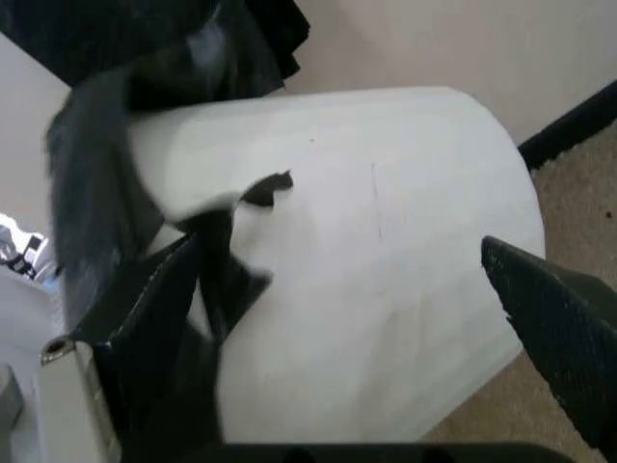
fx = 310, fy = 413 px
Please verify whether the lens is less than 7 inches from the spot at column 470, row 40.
no
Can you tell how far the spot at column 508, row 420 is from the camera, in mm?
425 millimetres
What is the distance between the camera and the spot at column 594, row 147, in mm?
463 millimetres
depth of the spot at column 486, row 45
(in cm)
40.0 centimetres
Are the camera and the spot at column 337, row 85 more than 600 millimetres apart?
no
